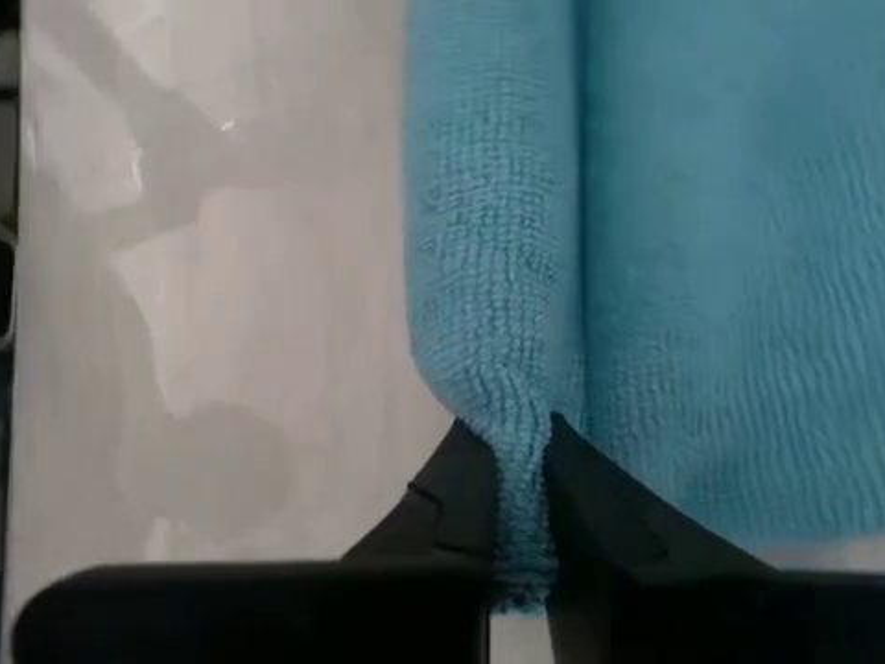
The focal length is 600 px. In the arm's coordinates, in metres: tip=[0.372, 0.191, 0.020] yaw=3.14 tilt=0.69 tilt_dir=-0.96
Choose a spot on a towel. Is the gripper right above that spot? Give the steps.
Towel: pixel (729, 211)
Going straight down, the gripper lands at: (562, 439)
Error right in the picture ≈ 0.038 m
Error up in the picture ≈ 0.047 m
Picture right, in the arm's axes = (cos(yaw), sin(yaw)) = (cos(3.14), sin(3.14)) = (-1.000, 0.002)
Picture up, in the arm's axes = (-sin(yaw), cos(yaw)) = (-0.002, -1.000)
Move = error right × picture right + error up × picture up = 0.038 × (-1.000, 0.002) + 0.047 × (-0.002, -1.000) = (-0.038, -0.047) m
Goal = tip + move = (0.372, 0.191) + (-0.038, -0.047) = (0.334, 0.144) m
Distance to move = √((-0.038)² + (-0.047)²) = 0.060 m
Lined up (within 0.02 m)? 0.060 ≥ 0.02, so no
